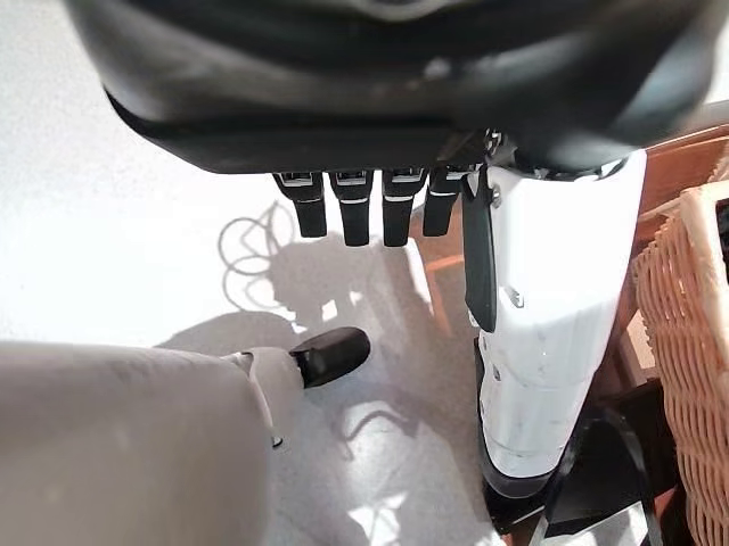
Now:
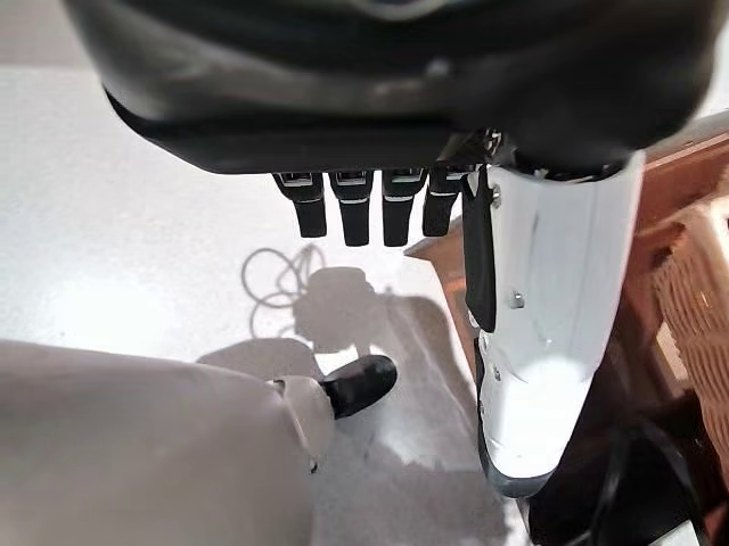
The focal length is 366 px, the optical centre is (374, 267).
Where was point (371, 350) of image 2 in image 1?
[347, 323]
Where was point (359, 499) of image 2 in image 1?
[324, 468]
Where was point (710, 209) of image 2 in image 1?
[700, 193]
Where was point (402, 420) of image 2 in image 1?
[373, 393]
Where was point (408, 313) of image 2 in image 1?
[387, 289]
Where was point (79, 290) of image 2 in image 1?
[41, 242]
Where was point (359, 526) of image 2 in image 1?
[323, 492]
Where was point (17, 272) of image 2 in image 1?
out of view
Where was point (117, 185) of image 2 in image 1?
[87, 133]
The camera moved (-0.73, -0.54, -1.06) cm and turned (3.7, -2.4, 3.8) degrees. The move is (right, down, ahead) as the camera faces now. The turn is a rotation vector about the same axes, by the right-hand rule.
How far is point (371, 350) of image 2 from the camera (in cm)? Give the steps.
In image 1: (347, 323)
Lens distortion: small
Corrected for the turn = (347, 323) rotated by (-3.7, 2.4, -3.8) degrees = (367, 348)
Parallax in x = 367 − 371 = -4 px, too small to triangulate
Depth ≈ 54.4 cm
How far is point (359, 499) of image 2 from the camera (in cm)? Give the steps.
In image 1: (324, 468)
Lens distortion: small
Corrected for the turn = (324, 468) rotated by (-3.7, 2.4, -3.8) degrees = (353, 502)
Parallax in x = 353 − 359 = -6 px, too small to triangulate
Depth ≈ 48.3 cm
